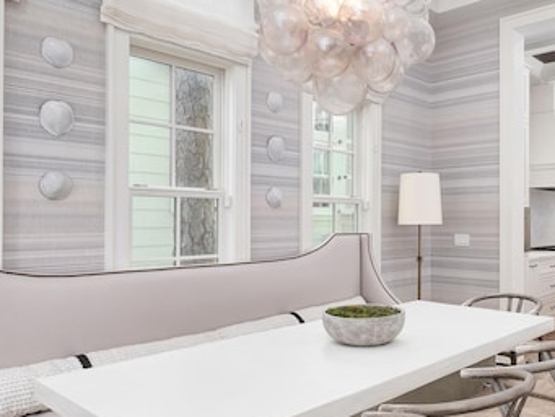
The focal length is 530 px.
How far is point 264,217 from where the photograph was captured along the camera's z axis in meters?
3.57

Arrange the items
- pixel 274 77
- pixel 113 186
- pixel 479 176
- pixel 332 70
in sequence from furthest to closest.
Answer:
pixel 479 176
pixel 274 77
pixel 113 186
pixel 332 70

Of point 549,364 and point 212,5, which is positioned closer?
point 549,364

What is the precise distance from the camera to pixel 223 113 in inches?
137

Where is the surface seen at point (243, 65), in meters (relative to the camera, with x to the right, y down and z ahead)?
(-0.19, -0.90, 3.45)

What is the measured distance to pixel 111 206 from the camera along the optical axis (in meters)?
2.91

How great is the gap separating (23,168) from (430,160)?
3.35m

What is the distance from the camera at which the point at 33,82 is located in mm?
2724

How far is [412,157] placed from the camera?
4.65 m

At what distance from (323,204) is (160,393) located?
2.69 metres

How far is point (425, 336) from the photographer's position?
6.91 feet

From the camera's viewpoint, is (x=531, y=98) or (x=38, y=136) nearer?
(x=38, y=136)

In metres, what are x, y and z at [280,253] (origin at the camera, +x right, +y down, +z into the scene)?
(0.04, 0.31, 3.65)

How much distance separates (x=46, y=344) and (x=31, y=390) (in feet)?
1.04

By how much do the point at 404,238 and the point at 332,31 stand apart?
2.93 meters

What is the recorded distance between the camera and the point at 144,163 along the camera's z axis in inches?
124

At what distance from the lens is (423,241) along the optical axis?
4.75m

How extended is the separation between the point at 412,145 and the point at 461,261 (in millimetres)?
1134

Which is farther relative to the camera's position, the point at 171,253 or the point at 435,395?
the point at 171,253

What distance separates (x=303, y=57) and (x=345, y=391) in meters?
1.25

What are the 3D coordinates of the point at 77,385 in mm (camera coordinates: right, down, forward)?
(-569, 520, 1656)

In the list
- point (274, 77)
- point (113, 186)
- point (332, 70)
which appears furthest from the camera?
point (274, 77)

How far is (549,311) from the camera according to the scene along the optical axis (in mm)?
4940
